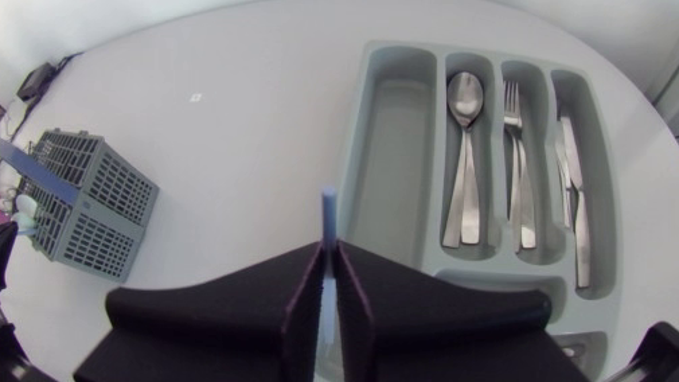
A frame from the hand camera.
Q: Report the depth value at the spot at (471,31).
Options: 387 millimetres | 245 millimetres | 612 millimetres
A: 387 millimetres
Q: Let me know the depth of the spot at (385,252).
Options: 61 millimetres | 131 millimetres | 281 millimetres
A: 281 millimetres
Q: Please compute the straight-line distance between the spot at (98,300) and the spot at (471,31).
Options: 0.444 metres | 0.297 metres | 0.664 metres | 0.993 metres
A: 0.664 metres
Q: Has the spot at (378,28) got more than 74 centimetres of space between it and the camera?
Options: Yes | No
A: No
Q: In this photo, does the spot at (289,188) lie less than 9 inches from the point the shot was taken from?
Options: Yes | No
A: No
